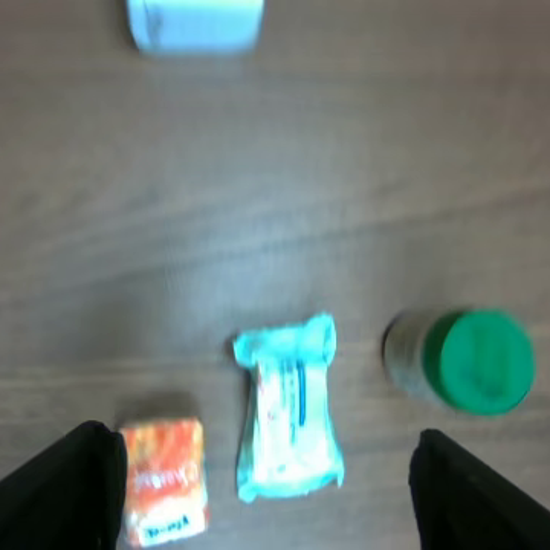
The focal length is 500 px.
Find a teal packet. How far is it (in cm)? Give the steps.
Pixel: (289, 459)
Endpoints: (281, 327), (292, 495)
Apparent size = √((292 - 281)² + (495 - 327)²) = 168 px
True size ≈ 11.5 cm
Depth = focal length · true size / apparent size = 500 · 11.5 / 168 = 34.2 cm
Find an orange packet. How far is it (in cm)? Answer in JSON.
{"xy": [164, 517], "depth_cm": 31.2}
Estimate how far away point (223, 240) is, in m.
0.36
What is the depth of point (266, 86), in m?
0.38
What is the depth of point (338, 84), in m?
0.39
